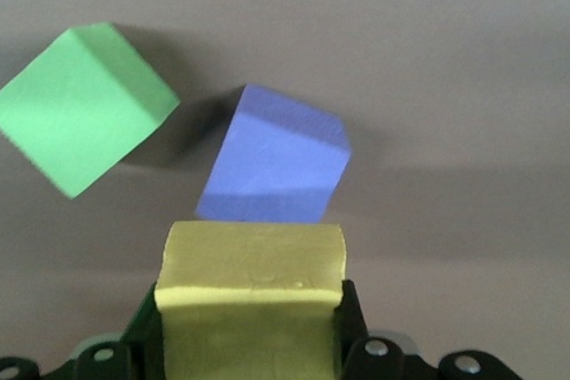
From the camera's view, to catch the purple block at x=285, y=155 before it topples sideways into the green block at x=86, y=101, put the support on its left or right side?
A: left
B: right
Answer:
A: left
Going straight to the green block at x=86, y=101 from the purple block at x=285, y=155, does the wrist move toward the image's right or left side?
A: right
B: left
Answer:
B: left
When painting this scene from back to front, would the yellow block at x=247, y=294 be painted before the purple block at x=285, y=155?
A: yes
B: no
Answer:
B: no
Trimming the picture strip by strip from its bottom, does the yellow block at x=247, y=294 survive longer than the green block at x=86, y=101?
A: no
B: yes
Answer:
A: no
